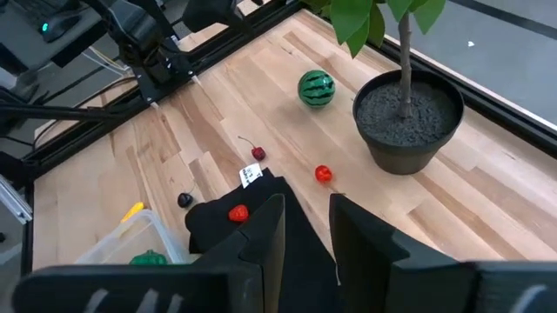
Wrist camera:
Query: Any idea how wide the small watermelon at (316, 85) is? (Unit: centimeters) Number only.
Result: 6.0
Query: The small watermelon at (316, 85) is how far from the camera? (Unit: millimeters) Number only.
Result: 453
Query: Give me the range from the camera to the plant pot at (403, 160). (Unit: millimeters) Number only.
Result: 338
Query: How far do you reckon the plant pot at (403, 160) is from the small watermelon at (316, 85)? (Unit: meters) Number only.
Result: 0.189
